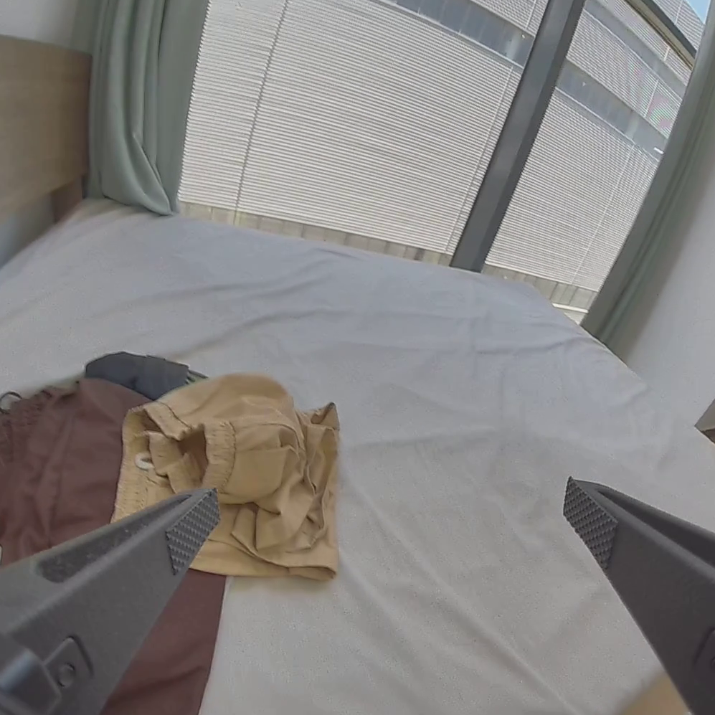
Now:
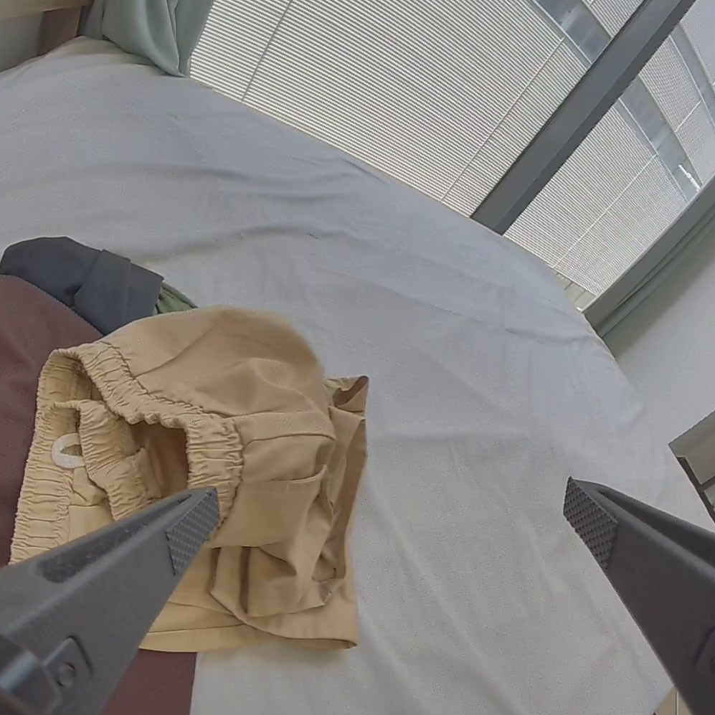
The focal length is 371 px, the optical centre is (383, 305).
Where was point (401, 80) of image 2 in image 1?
[351, 169]
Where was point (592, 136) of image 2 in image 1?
[532, 160]
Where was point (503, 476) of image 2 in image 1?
[470, 463]
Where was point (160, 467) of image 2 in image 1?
[196, 462]
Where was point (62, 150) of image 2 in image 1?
[101, 295]
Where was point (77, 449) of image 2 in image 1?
[149, 459]
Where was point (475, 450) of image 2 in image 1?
[441, 447]
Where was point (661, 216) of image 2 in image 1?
[627, 207]
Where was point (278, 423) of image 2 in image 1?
[255, 419]
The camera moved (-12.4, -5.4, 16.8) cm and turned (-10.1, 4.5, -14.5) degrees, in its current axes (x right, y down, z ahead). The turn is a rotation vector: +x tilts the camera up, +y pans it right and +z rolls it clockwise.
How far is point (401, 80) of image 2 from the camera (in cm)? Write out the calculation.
Same point in image 1: (351, 169)
Lens distortion: too large to triangulate
Depth by eye ~ 112.6 cm
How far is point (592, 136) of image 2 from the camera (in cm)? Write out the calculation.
Same point in image 1: (532, 160)
Lens distortion: too large to triangulate
Depth by eye ~ 132.8 cm
